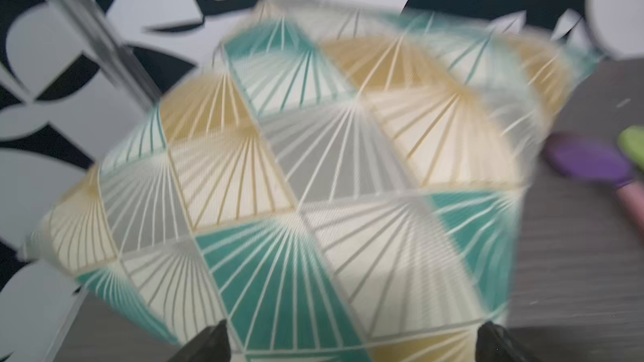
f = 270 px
In this wrist-cam shot, is the teal-and-yellow patterned cushion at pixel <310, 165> right of the fingers? True or false? false
Depth reading at the teal-and-yellow patterned cushion? around 14.9 cm
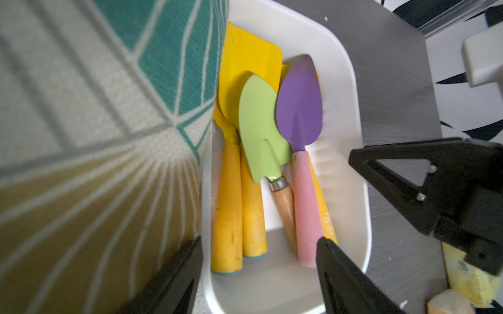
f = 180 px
In this wrist-cam shot, is the pillow at pixel <81, 135> right of the fingers? True or false? false
Depth reading at the pillow at pixel <81, 135>? around 5.1 cm
